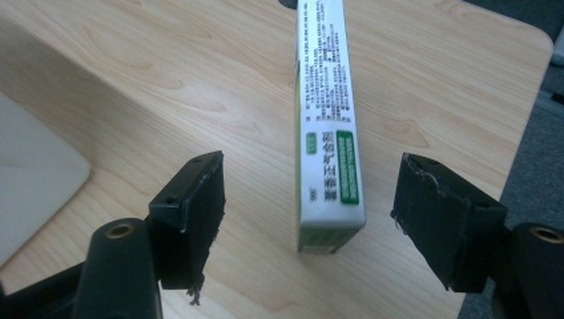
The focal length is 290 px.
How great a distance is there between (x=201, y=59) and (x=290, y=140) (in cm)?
12.4

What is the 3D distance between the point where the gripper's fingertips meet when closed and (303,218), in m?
0.021

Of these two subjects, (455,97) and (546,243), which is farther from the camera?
(455,97)

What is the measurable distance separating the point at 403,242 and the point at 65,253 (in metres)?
0.244

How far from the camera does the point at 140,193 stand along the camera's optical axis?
0.735 ft

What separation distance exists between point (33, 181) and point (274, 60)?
0.210m

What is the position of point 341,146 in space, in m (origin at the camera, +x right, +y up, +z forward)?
(0.027, 0.006, 0.132)

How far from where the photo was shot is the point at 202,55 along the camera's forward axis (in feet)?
0.925

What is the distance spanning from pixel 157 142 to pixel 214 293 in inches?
5.08

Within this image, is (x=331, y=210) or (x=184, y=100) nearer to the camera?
(x=331, y=210)

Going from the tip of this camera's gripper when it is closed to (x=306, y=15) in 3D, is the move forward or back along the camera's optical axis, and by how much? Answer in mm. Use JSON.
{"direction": "forward", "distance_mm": 53}

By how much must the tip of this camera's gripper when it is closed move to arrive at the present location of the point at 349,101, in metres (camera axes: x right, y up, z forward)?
(0.024, 0.035, 0.029)

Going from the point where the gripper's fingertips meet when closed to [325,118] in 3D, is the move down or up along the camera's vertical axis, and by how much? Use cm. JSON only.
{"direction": "up", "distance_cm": 2.6}

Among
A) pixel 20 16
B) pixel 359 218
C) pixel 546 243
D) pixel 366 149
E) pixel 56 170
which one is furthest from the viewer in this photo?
pixel 20 16

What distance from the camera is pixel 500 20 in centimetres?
29.9

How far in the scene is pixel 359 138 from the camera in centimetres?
24.3

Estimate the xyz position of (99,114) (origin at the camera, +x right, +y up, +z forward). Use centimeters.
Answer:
(-16.1, 3.9, 25.4)

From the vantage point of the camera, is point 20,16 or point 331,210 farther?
point 20,16

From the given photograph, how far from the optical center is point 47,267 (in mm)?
202

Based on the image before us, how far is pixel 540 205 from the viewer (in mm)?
787

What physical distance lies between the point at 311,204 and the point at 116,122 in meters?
0.208

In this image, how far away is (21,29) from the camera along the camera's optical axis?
0.299 meters

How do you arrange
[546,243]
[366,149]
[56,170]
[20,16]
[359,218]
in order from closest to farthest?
[546,243]
[359,218]
[56,170]
[366,149]
[20,16]

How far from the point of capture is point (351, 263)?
0.663 feet

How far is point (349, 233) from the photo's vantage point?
0.133m

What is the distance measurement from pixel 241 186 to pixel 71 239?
13.0 cm

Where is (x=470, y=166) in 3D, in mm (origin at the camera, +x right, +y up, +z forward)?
(152, -6, 231)
